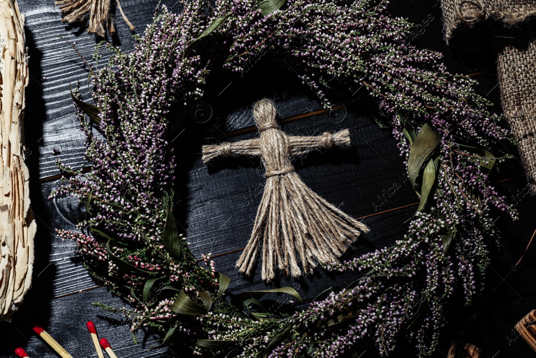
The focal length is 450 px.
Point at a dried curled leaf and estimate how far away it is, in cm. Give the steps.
Pixel: (422, 150)
Edges: (409, 181), (431, 126)
Span in the image = sqrt((431 - 409)**2 + (181 - 126)**2) = 59 px
Real span ~ 3.1 cm
Depth = focal length * real span / span in the image = 450 * 3.1 / 59 = 23.6 cm
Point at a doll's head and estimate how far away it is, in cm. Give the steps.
Pixel: (265, 115)
Edges: (261, 99), (267, 129)
Span in the image = sqrt((267 - 261)**2 + (129 - 99)**2) = 31 px
Real span ~ 1.6 cm
Depth = focal length * real span / span in the image = 450 * 1.6 / 31 = 23.2 cm
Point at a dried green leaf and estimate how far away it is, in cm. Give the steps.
Pixel: (265, 292)
Edges: (236, 295), (297, 292)
Span in the image = sqrt((297 - 236)**2 + (295 - 292)**2) = 61 px
Real span ~ 3.1 cm
Depth = focal length * real span / span in the image = 450 * 3.1 / 61 = 22.9 cm
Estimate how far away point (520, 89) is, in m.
0.249
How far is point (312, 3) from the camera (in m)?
0.246
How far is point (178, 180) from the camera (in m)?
0.252
